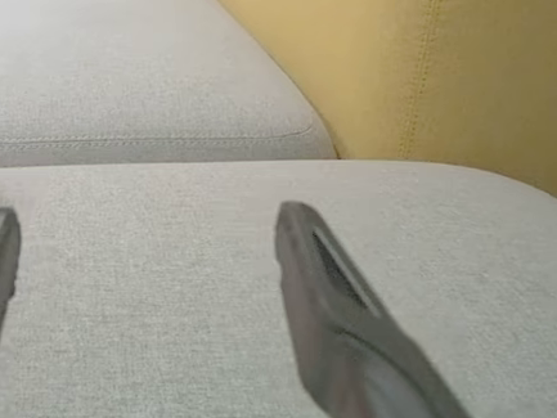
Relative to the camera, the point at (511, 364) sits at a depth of 310 mm.
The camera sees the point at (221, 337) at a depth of 290 mm.
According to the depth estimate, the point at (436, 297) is 349 mm from the camera.
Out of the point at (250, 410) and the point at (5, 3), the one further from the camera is the point at (5, 3).
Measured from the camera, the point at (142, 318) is 292 mm away.
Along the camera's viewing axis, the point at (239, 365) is 276 mm out.
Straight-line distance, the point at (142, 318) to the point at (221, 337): 38 mm.
